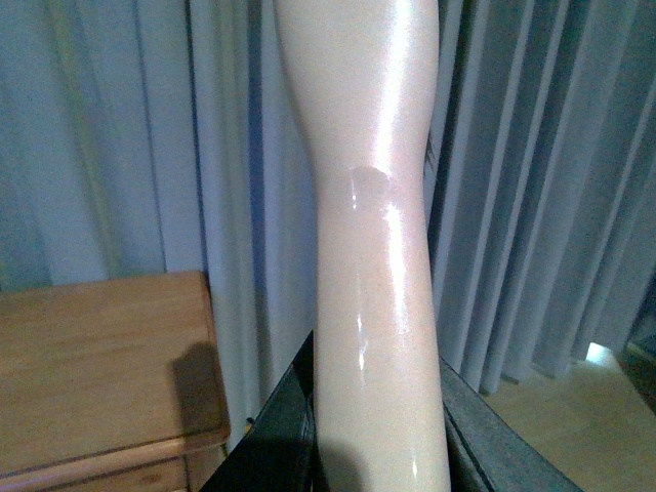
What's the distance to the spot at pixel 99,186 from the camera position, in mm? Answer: 705 mm
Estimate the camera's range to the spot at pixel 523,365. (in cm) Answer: 123.6 cm
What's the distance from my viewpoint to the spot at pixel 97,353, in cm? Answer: 57.7 cm
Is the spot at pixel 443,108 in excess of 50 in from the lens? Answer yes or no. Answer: no
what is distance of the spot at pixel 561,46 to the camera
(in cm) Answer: 84.6 cm
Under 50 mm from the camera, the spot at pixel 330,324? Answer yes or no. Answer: no
